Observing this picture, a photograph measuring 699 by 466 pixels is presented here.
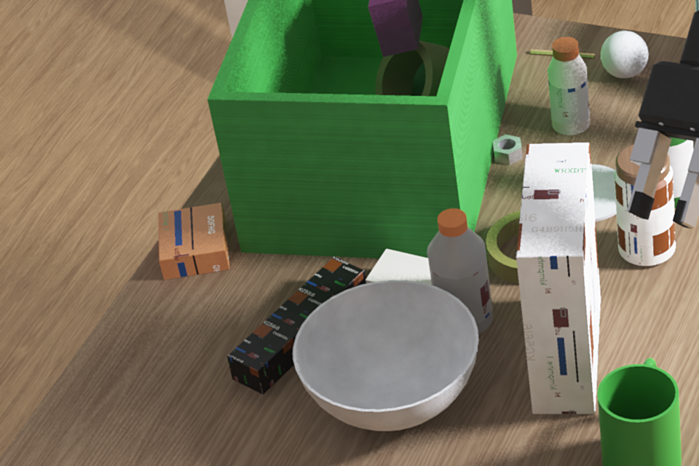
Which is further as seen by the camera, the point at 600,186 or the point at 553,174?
the point at 600,186

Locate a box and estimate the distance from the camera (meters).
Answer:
(284,325), 2.170 meters

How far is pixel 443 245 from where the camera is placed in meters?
2.11

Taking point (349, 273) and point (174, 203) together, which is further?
point (174, 203)

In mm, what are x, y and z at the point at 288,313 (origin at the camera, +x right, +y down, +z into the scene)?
(-65, 86, 2184)

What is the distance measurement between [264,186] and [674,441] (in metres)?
0.56

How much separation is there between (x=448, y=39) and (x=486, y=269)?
47.6 centimetres

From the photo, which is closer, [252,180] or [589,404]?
[589,404]

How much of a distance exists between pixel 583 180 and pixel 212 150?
1.84 meters

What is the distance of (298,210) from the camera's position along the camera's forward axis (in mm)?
2262

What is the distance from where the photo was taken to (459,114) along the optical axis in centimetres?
218.7

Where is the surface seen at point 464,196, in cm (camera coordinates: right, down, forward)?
(12.6, -4.0, 223.4)

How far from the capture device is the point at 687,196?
1.88 meters

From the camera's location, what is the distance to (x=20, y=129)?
12.808 feet

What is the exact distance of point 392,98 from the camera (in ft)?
7.02

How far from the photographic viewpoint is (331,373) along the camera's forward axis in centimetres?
213.0

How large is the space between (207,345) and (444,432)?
297mm

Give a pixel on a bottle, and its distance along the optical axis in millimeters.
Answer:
(461, 265), 2108 millimeters

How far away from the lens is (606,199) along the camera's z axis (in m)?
2.30
